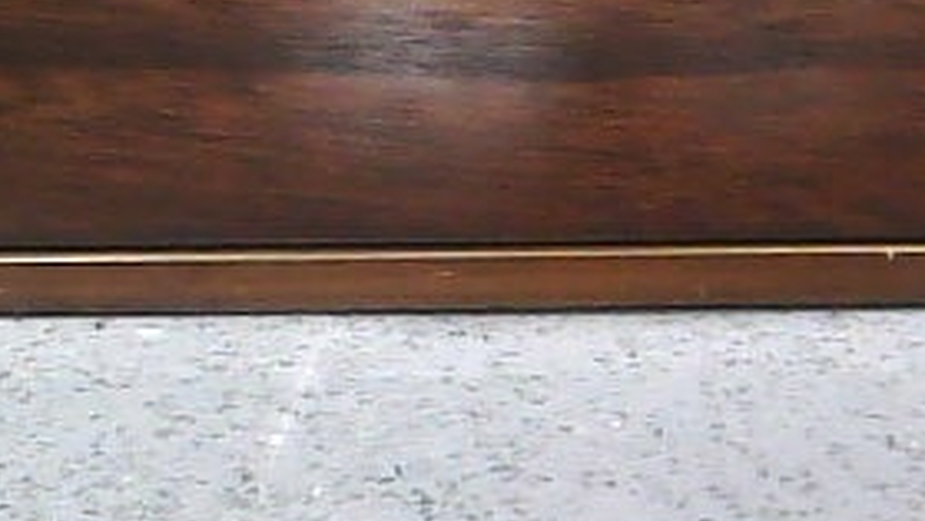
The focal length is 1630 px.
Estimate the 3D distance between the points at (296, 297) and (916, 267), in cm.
13.1
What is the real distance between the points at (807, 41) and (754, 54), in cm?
1.1
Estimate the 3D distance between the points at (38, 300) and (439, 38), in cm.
10.3
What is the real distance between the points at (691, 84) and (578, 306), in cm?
5.3
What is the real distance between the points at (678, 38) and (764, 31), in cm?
1.7
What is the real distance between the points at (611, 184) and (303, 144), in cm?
6.4
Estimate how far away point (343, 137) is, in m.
0.334
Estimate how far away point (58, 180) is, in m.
0.337
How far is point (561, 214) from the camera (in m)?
0.341
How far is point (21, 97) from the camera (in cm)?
33.1
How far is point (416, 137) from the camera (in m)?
0.334
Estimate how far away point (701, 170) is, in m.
0.337
